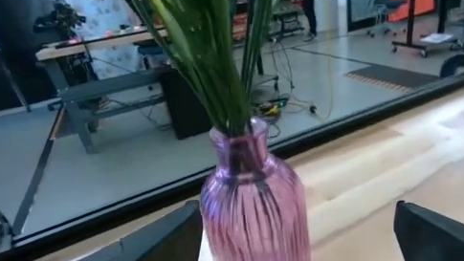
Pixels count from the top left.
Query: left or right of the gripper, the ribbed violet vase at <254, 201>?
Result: left
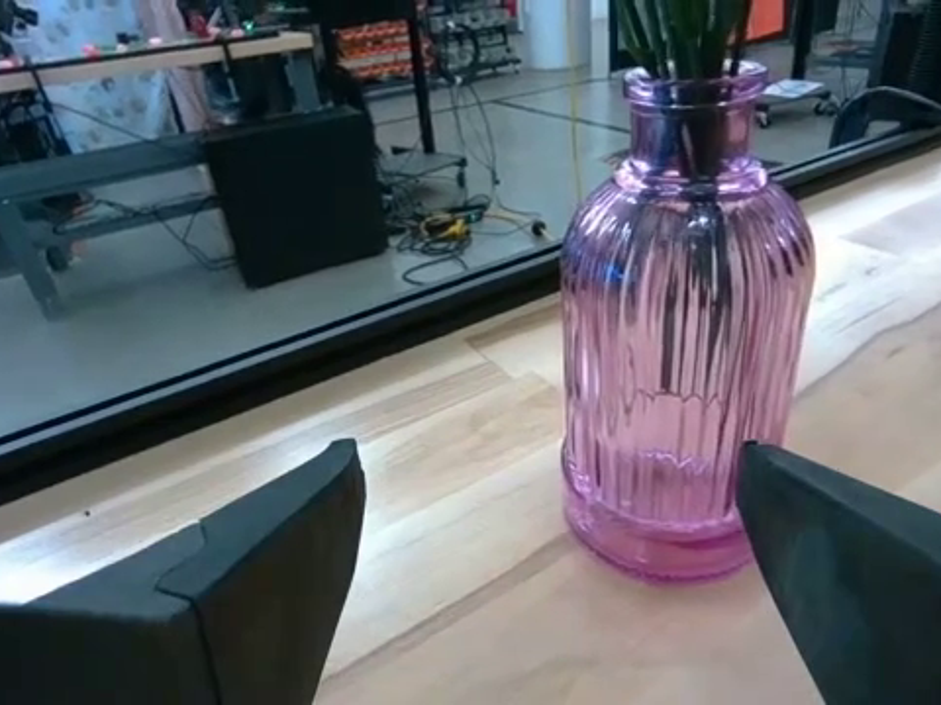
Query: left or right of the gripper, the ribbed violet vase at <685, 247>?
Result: right
